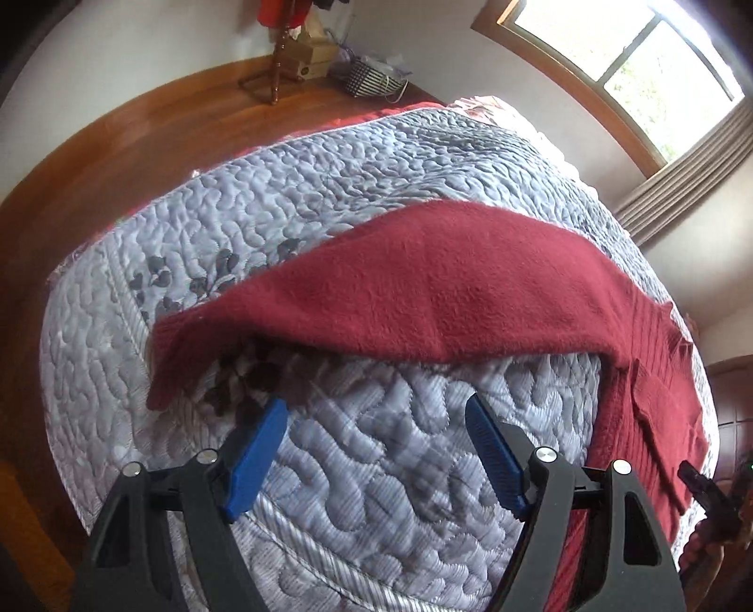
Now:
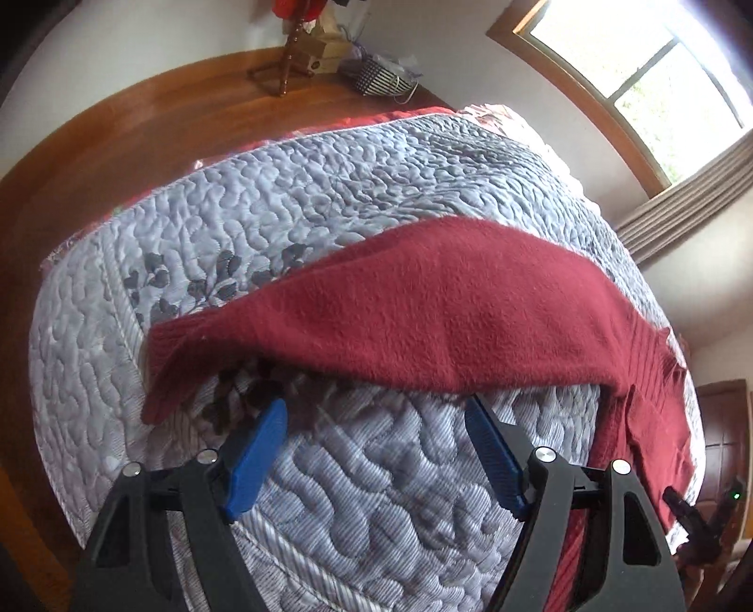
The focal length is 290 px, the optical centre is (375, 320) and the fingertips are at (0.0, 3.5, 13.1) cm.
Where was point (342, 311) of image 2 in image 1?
[328, 288]
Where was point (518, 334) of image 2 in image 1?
[506, 305]
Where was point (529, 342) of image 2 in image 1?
[518, 312]
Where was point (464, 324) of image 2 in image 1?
[451, 297]
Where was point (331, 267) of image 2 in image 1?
[318, 251]
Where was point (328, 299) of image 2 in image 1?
[315, 279]
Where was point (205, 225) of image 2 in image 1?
[204, 227]
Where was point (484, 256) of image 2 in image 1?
[469, 235]
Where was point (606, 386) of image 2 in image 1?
[604, 356]
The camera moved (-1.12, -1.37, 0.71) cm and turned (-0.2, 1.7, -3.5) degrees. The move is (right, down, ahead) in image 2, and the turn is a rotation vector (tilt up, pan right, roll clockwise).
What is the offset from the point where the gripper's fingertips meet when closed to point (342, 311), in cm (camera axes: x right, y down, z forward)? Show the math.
Same point in image 1: (328, 288)
Lens distortion: small
Without the rotation = (328, 288) rotated by (0.2, -1.7, 3.5) degrees = (321, 284)
Shift in y = 284 - 311 = -27 px
Pixels from centre = 284 - 320 = -36 px
Depth = (focal length * move down - pixels from centre * move ahead) / shift = (290 * (-1.37) - (-36) * 0.71) / (-27) = (-397.3 - (-25.56)) / (-27) = -371.74 / (-27) = 13.8 cm
Right of the camera = (x - centre x) * depth / focal length = (342 - 375) * 13.8 / 290 = -1.6 cm
Down from the camera = (y - centre y) * depth / focal length = (311 - 320) * 13.8 / 290 = -0.4 cm
From the fingertips = (right, down, depth) - fingertips = (-1.6, -0.4, 13.8) - (0.0, 3.5, 13.1) = (-1.6, -3.9, 0.7) cm
Between the fingers? no
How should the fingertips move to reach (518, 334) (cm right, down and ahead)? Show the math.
Same point in image 1: (506, 305)
Lens distortion: too large to triangulate
Depth by eye ~ 15.8 cm
Right of the camera ~ 8.5 cm
Down from the camera ~ 0.8 cm
From the fingertips = (right, down, depth) - fingertips = (8.5, 0.8, 15.8) - (0.0, 3.5, 13.1) = (8.5, -2.7, 2.7) cm
Between the fingers? no
